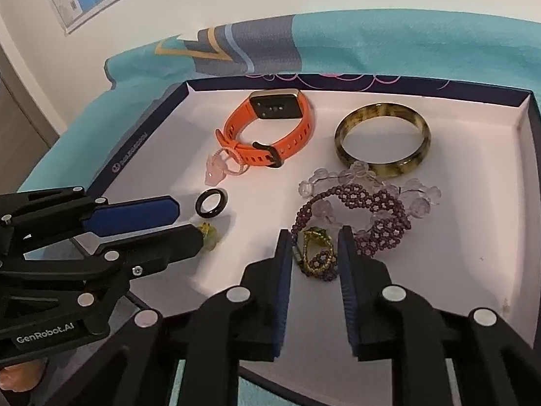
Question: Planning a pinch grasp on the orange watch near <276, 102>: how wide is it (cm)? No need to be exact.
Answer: 7

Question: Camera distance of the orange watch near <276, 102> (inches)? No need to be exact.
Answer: 9

